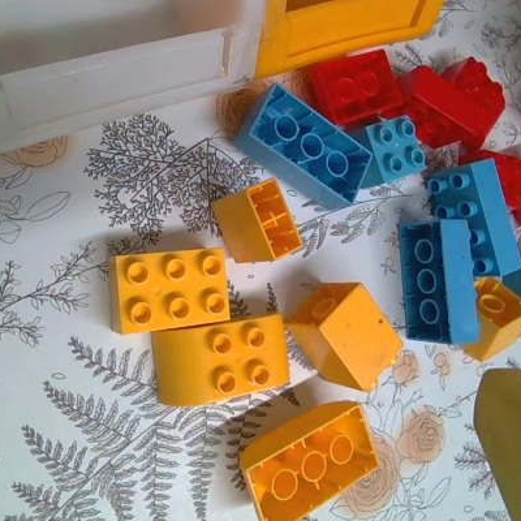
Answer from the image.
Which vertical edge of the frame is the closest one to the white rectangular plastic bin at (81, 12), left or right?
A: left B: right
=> A: left
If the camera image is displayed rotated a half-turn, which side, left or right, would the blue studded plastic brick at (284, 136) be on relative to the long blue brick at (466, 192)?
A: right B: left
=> A: right
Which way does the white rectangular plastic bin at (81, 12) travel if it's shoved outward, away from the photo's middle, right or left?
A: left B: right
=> A: left
